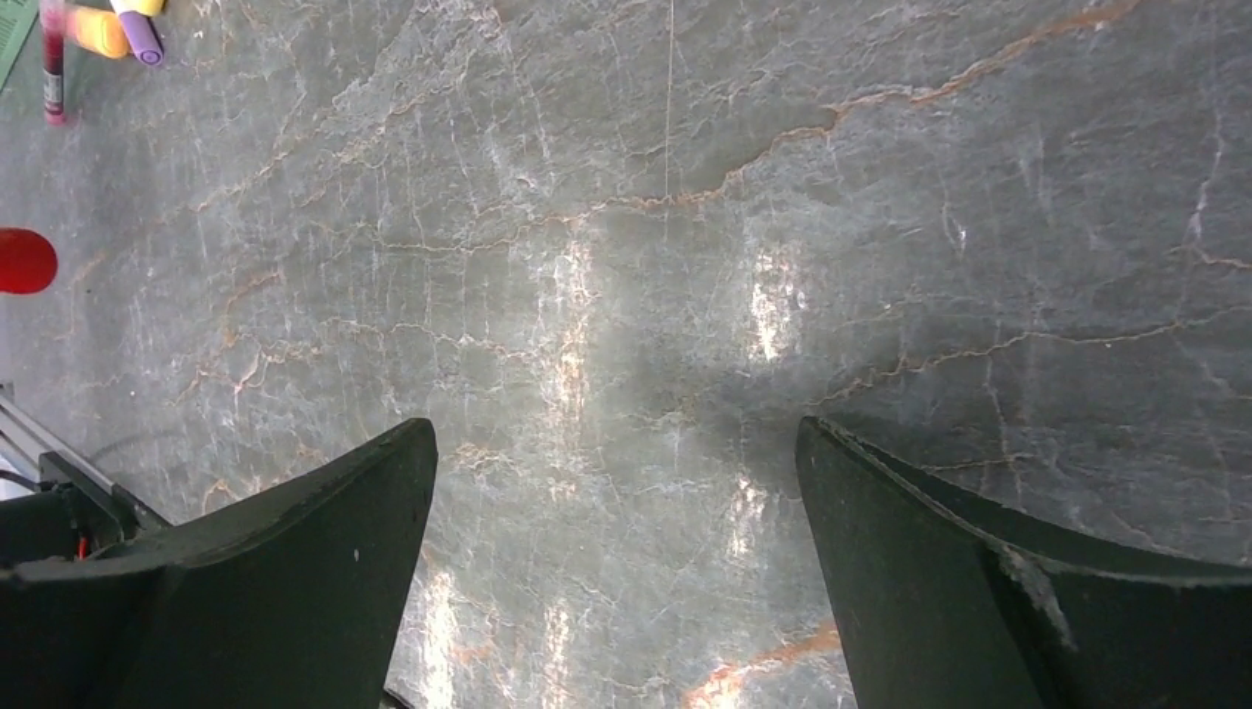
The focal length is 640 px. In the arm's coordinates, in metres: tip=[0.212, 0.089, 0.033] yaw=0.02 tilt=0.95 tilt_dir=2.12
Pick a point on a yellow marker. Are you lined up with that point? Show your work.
Yellow marker: at (89, 37)
Going straight down, the gripper lands at: (681, 408)
Error right in the picture ≈ -0.382 m
Error up in the picture ≈ 0.176 m
Picture right, in the arm's axes = (cos(yaw), sin(yaw)) = (cos(0.02), sin(0.02)) = (1.000, 0.020)
Picture up, in the arm's axes = (-sin(yaw), cos(yaw)) = (-0.020, 1.000)
Move = error right × picture right + error up × picture up = -0.382 × (1.000, 0.020) + 0.176 × (-0.020, 1.000) = (-0.386, 0.168) m
New position = tip + move = (0.212, 0.089) + (-0.386, 0.168) = (-0.174, 0.257) m
Distance to move = √((-0.386)² + 0.168²) = 0.421 m
Lined up (within 0.02 m)? 0.421 ≥ 0.02, so no
